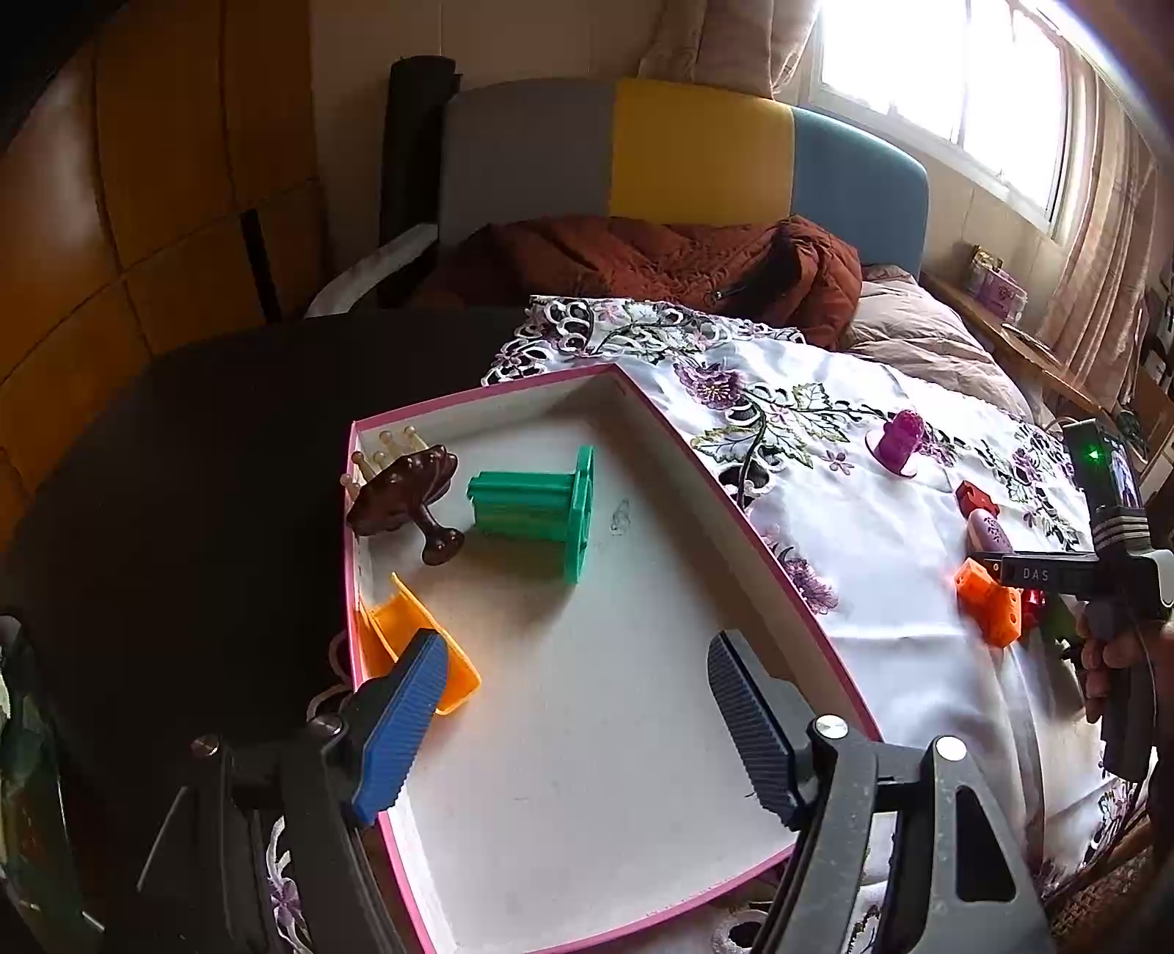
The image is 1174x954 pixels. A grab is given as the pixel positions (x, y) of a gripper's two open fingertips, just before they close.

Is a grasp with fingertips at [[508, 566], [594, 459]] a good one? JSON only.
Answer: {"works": true}

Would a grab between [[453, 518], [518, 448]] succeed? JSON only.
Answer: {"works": false, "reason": "blocked"}

